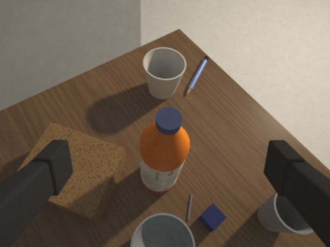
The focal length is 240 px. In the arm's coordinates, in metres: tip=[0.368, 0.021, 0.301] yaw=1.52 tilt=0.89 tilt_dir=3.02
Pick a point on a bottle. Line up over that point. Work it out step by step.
Bottle: at (163, 150)
Going straight down, the gripper lands at: (151, 226)
Error right in the picture ≈ 0.007 m
Error up in the picture ≈ 0.069 m
Picture right, in the arm's axes = (cos(yaw), sin(yaw)) = (cos(1.52), sin(1.52)) = (0.051, 0.999)
Picture up, in the arm's axes = (-sin(yaw), cos(yaw)) = (-0.999, 0.051)
Move = error right × picture right + error up × picture up = 0.007 × (0.051, 0.999) + 0.069 × (-0.999, 0.051) = (-0.069, 0.011) m
Target = tip + move = (0.368, 0.021) + (-0.069, 0.011) = (0.299, 0.032) m
Length of the move = √((-0.069)² + 0.011²) = 0.070 m
Lined up to begin with (within 0.02 m)? 0.070 ≥ 0.02, so no
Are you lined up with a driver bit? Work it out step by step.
Driver bit: at (189, 206)
Going straight down, the gripper lands at: (151, 226)
Error right in the picture ≈ 0.068 m
Error up in the picture ≈ 0.034 m
Picture right, in the arm's axes = (cos(yaw), sin(yaw)) = (cos(1.52), sin(1.52)) = (0.051, 0.999)
Picture up, in the arm's axes = (-sin(yaw), cos(yaw)) = (-0.999, 0.051)
Move = error right × picture right + error up × picture up = 0.068 × (0.051, 0.999) + 0.034 × (-0.999, 0.051) = (-0.030, 0.070) m
Target = tip + move = (0.368, 0.021) + (-0.030, 0.070) = (0.338, 0.091) m
Length of the move = √((-0.030)² + 0.070²) = 0.076 m
Lined up (within 0.02 m)? 0.076 ≥ 0.02, so no
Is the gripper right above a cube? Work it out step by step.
Cube: at (212, 217)
Going straight down, the gripper lands at: (151, 226)
Error right in the picture ≈ 0.100 m
Error up in the picture ≈ 0.012 m
Picture right, in the arm's axes = (cos(yaw), sin(yaw)) = (cos(1.52), sin(1.52)) = (0.051, 0.999)
Picture up, in the arm's axes = (-sin(yaw), cos(yaw)) = (-0.999, 0.051)
Move = error right × picture right + error up × picture up = 0.100 × (0.051, 0.999) + 0.012 × (-0.999, 0.051) = (-0.007, 0.101) m
Target = tip + move = (0.368, 0.021) + (-0.007, 0.101) = (0.361, 0.122) m
Length of the move = √((-0.007)² + 0.101²) = 0.101 m
Lined up (within 0.02 m)? 0.101 ≥ 0.02, so no
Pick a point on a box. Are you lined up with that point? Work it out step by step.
Box: at (88, 170)
Going straight down, the gripper lands at: (151, 226)
Error right in the picture ≈ -0.105 m
Error up in the picture ≈ 0.077 m
Picture right, in the arm's axes = (cos(yaw), sin(yaw)) = (cos(1.52), sin(1.52)) = (0.051, 0.999)
Picture up, in the arm's axes = (-sin(yaw), cos(yaw)) = (-0.999, 0.051)
Move = error right × picture right + error up × picture up = -0.105 × (0.051, 0.999) + 0.077 × (-0.999, 0.051) = (-0.082, -0.101) m
Target = tip + move = (0.368, 0.021) + (-0.082, -0.101) = (0.286, -0.080) m
Length of the move = √((-0.082)² + (-0.101)²) = 0.130 m
Lined up (within 0.02 m)? 0.130 ≥ 0.02, so no
